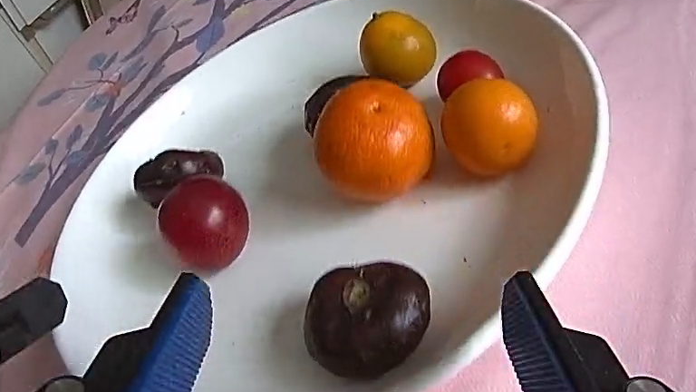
(1) Suppose the lens faces south horizontally: is the white plate seen at (463, 232) more to the west or east of the image centre?
Solution: west
(2) Suppose the picture is shown in a mirror. Does the white plate seen at (463, 232) then appear on the left?
Solution: yes
